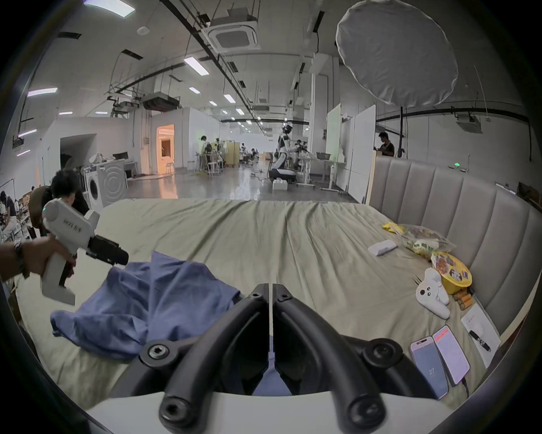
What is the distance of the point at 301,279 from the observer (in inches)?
14.65

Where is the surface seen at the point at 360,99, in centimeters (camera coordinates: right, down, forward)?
(378.0, -496.4, 484.8)

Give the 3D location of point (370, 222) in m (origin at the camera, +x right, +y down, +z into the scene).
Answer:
(0.500, 0.026, 0.709)

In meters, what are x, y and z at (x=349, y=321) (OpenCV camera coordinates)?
(0.157, 0.209, 0.252)

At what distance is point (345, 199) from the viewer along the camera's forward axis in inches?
121.36

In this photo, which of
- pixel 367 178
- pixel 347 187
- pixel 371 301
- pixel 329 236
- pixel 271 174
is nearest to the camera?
pixel 371 301

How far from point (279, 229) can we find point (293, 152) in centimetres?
396.6

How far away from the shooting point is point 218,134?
646.2cm

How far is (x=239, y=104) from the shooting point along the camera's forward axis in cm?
617.3

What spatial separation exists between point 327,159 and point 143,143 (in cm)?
755.7

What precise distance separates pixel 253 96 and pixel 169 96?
12.403ft

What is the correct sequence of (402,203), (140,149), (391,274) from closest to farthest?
(391,274), (402,203), (140,149)

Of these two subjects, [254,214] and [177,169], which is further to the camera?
[177,169]

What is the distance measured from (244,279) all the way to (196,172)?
635.0 cm

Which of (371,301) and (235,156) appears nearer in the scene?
(371,301)

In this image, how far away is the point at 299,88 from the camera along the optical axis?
529.7cm

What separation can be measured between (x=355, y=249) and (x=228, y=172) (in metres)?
5.809

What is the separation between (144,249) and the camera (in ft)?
1.375

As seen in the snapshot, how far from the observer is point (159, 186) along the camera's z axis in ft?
12.855

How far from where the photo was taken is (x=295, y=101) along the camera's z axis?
581.1cm

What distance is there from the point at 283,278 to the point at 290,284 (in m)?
0.027

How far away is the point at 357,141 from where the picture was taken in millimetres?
2657
